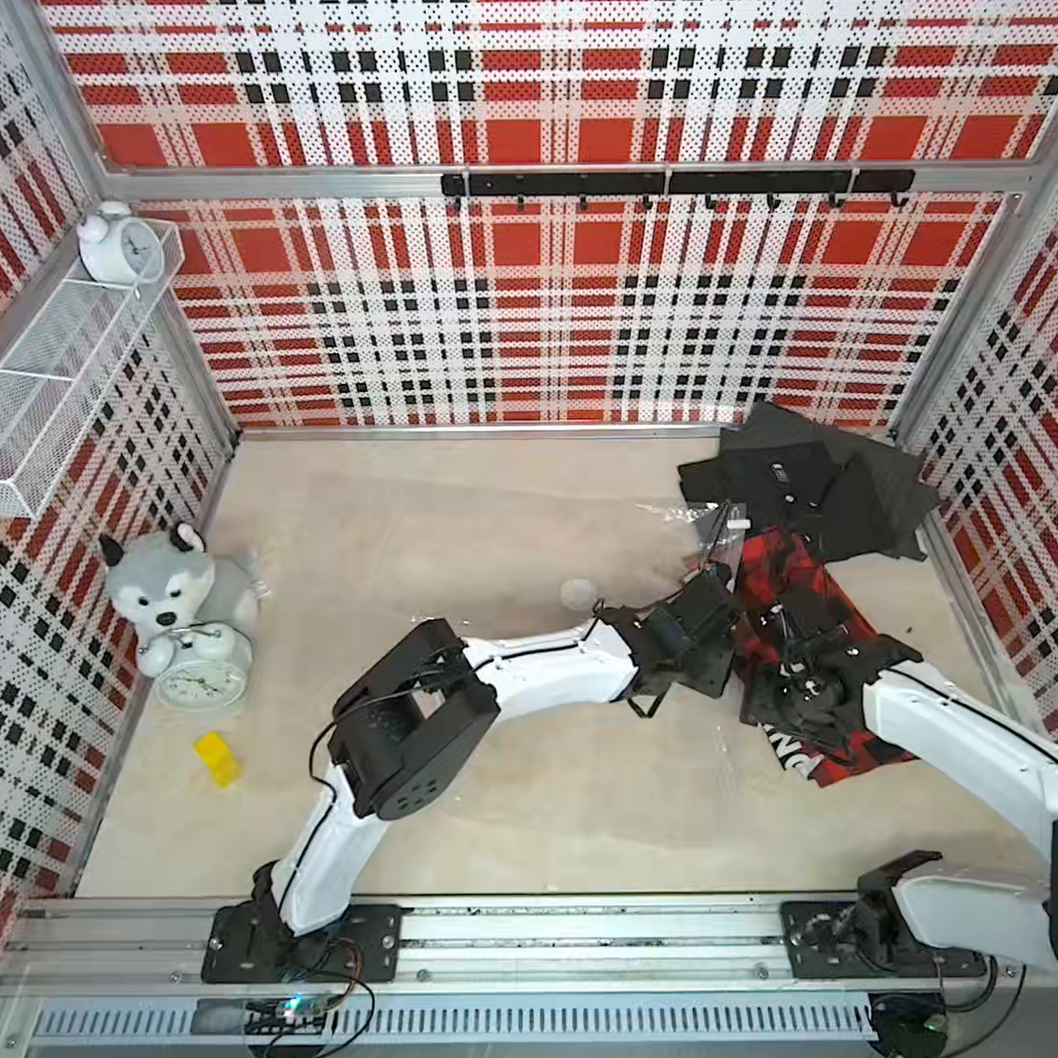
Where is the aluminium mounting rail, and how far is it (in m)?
(634, 939), 0.761 m
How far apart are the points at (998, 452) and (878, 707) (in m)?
0.64
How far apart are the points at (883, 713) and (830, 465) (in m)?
0.65
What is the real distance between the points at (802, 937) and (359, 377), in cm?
100.2
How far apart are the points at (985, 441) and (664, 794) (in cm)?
71.0
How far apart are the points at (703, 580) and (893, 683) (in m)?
0.19
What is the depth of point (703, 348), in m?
1.18
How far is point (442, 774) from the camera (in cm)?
51.4
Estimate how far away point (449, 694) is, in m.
0.55
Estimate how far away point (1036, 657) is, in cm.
95.9
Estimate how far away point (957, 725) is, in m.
0.53
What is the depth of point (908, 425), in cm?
123.7
